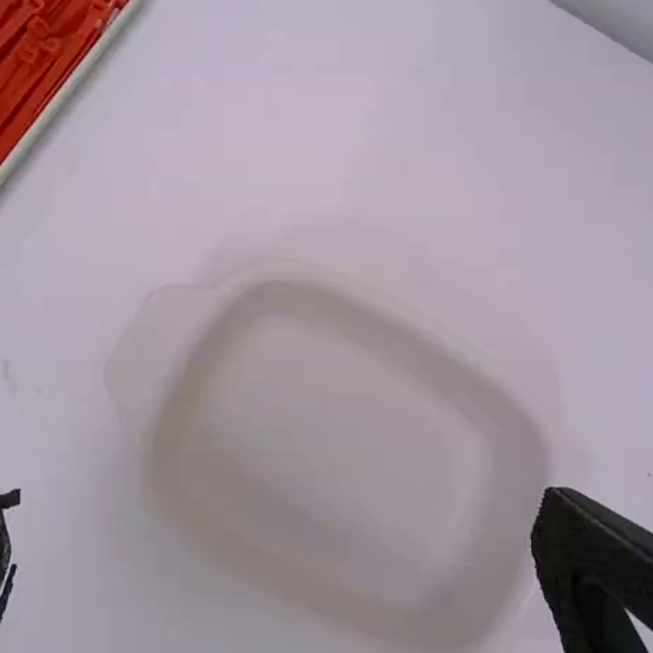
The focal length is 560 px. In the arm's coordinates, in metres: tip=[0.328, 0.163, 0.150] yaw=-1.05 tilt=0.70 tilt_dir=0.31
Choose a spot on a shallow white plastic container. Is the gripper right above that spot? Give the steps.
Shallow white plastic container: pixel (343, 449)
Going straight down, the gripper lands at: (213, 474)
Offset right in the image ≈ 0.066 m
Offset up in the image ≈ 0.012 m
Image right, in the arm's axes = (cos(yaw), sin(yaw)) = (cos(-1.05), sin(-1.05)) = (0.498, -0.867)
Image up, in the arm's axes = (-sin(yaw), cos(yaw)) = (0.867, 0.498)
Move = offset right × image right + offset up × image up = 0.066 × (0.498, -0.867) + 0.012 × (0.867, 0.498) = (0.043, -0.051) m
Goal = tip + move = (0.328, 0.163) + (0.043, -0.051) = (0.371, 0.112) m
Length of the move = √(0.043² + (-0.051)²) = 0.067 m
Lined up (within 0.02 m)? 0.067 ≥ 0.02, so no
